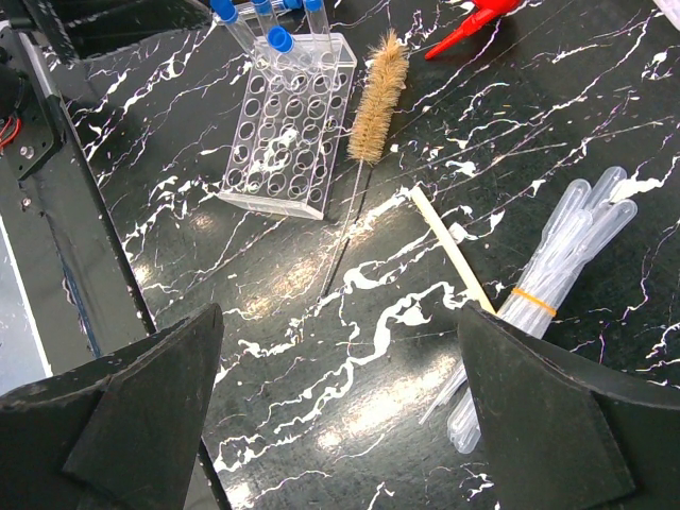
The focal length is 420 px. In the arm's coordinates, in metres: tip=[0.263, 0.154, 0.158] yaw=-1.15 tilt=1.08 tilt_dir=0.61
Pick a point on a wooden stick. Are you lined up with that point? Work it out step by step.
Wooden stick: at (452, 248)
Going straight down, the gripper lands at: (413, 323)
Offset right in the image ≈ 0.030 m
Offset up in the image ≈ 0.048 m
Image right, in the arm's axes = (cos(yaw), sin(yaw)) = (cos(-1.15), sin(-1.15)) = (0.408, -0.913)
Image up, in the arm's axes = (-sin(yaw), cos(yaw)) = (0.913, 0.408)
Move = offset right × image right + offset up × image up = 0.030 × (0.408, -0.913) + 0.048 × (0.913, 0.408) = (0.056, -0.008) m
Target = tip + move = (0.263, 0.154) + (0.056, -0.008) = (0.319, 0.146) m
Distance to move = √(0.056² + (-0.008)²) = 0.057 m
Lined up (within 0.02 m)? 0.057 ≥ 0.02, so no
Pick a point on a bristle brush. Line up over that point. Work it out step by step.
Bristle brush: at (378, 92)
Going straight down, the gripper lands at: (413, 323)
Offset right in the image ≈ -0.014 m
Offset up in the image ≈ 0.164 m
Image right, in the arm's axes = (cos(yaw), sin(yaw)) = (cos(-1.15), sin(-1.15)) = (0.408, -0.913)
Image up, in the arm's axes = (-sin(yaw), cos(yaw)) = (0.913, 0.408)
Move = offset right × image right + offset up × image up = -0.014 × (0.408, -0.913) + 0.164 × (0.913, 0.408) = (0.144, 0.080) m
Target = tip + move = (0.263, 0.154) + (0.144, 0.080) = (0.407, 0.234) m
Distance to move = √(0.144² + 0.080²) = 0.165 m
Lined up already (within 0.02 m)? 0.165 ≥ 0.02, so no
